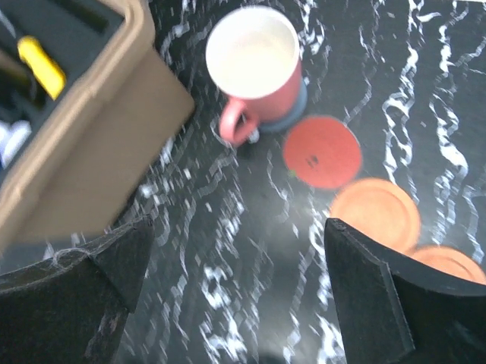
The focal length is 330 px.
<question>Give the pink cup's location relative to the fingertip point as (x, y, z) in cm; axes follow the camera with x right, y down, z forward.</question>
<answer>[0.8, -12.4, 14.0]</answer>
